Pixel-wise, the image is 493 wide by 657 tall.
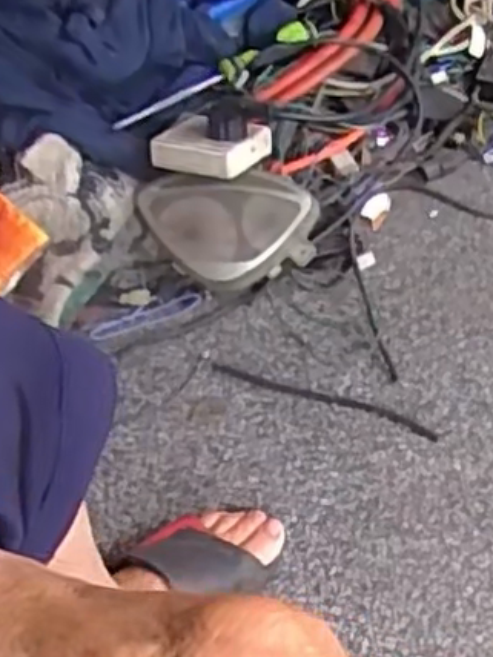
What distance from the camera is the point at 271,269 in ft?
2.994

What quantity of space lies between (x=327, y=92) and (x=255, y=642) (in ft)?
2.830

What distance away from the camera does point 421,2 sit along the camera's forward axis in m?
1.100

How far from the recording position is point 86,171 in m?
0.934

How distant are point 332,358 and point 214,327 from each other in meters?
0.126

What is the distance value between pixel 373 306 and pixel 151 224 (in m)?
0.233

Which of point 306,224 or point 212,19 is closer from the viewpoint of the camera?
point 306,224

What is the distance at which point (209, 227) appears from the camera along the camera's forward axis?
0.905 meters

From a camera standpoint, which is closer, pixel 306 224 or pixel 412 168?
pixel 306 224

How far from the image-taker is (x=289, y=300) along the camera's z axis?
91.2 cm

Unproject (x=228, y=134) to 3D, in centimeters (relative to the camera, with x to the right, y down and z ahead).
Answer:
(-1.5, -18.5, 91.4)

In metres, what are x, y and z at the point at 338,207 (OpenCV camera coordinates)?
(0.096, -0.121, 0.946)

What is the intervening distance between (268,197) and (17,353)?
1.804ft

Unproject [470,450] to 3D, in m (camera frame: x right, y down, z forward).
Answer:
(0.199, 0.108, 0.788)

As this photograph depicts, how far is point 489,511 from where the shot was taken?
2.478ft

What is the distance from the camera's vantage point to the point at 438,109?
3.278 ft

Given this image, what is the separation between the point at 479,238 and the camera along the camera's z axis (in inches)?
36.49

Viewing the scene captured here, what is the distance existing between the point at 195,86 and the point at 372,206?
215 millimetres

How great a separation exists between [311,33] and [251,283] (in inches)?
11.01

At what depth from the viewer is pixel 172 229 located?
0.918m
